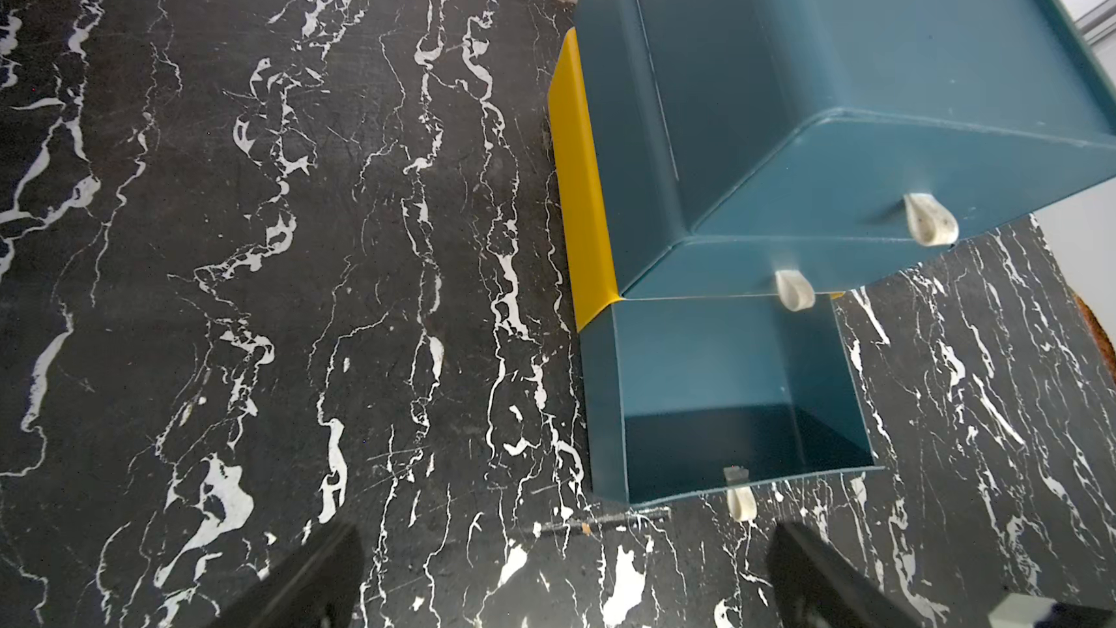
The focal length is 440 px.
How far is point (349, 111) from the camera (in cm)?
32.9
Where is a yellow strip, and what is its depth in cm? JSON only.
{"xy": [589, 252], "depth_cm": 28.6}
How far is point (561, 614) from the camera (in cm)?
26.3
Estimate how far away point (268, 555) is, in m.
0.231
